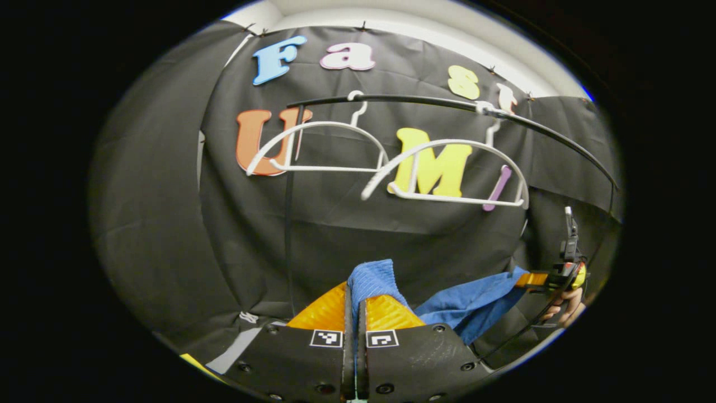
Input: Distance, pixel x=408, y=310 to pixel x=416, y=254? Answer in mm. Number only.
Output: 749
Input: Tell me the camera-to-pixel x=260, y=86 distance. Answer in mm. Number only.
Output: 458
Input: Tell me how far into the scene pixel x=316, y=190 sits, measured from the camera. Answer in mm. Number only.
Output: 604
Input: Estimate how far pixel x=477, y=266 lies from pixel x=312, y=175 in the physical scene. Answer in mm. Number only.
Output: 1004
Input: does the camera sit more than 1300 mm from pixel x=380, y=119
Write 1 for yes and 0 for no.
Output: 0
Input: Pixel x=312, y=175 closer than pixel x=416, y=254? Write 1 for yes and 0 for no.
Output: 1
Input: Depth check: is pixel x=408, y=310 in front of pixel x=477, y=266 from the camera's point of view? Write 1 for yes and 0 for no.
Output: 1
